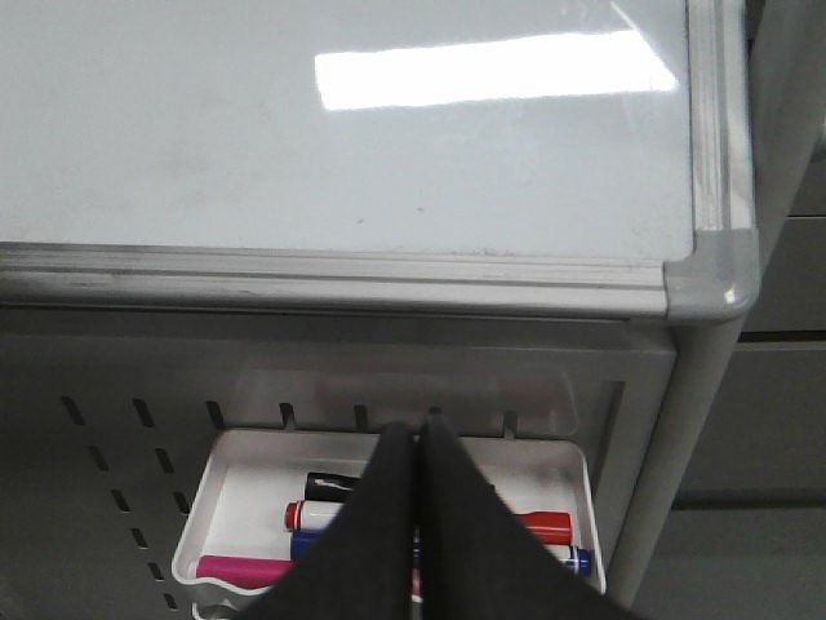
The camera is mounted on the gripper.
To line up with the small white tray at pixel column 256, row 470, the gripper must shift left.
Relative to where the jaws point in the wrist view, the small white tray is 14.1cm down.
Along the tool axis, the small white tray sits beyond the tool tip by 19.5cm.
